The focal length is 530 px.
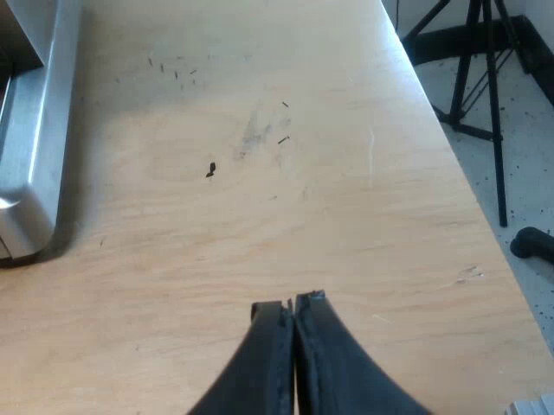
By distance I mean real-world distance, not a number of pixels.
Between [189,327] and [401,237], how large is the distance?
136 millimetres

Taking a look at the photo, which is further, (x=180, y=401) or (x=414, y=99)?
(x=414, y=99)

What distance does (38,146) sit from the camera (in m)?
0.333

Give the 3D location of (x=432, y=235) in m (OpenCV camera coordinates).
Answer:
(0.088, 0.011, 0.318)

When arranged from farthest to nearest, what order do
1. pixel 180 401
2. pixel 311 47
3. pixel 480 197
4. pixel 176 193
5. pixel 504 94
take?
pixel 504 94
pixel 480 197
pixel 311 47
pixel 176 193
pixel 180 401

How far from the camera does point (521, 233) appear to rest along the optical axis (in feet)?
3.682

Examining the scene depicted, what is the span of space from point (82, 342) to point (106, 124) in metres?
0.180

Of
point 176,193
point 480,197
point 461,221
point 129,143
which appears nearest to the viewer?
point 461,221

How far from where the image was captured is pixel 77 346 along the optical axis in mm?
303

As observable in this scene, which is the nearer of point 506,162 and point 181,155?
point 181,155

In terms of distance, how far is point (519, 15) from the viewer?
1495 mm

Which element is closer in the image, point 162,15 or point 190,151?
point 190,151

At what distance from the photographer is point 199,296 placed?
312mm

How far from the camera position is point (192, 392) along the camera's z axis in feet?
0.913

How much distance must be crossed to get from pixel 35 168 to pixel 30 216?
31 mm

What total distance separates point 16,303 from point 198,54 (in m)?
0.244

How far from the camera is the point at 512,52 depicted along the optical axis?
153.8 centimetres

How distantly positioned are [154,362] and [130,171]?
148 millimetres

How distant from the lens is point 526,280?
3.630ft

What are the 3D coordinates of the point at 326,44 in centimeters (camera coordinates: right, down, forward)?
(3.5, -14.2, 43.7)

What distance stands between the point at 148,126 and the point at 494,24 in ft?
4.171

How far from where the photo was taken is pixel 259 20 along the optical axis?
18.40 inches

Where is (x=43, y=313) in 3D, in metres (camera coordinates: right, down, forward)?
(-0.144, 0.057, 0.318)
